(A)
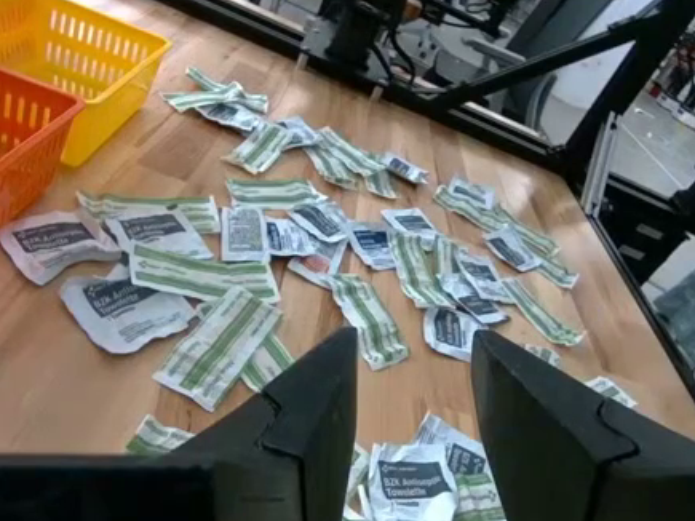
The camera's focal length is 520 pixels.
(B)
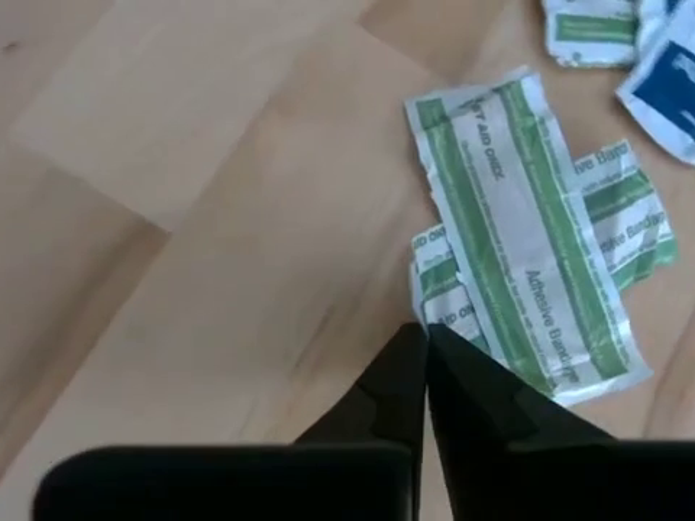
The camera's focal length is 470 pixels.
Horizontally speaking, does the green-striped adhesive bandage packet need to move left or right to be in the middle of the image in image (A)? Right.
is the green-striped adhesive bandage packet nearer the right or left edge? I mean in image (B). Right.
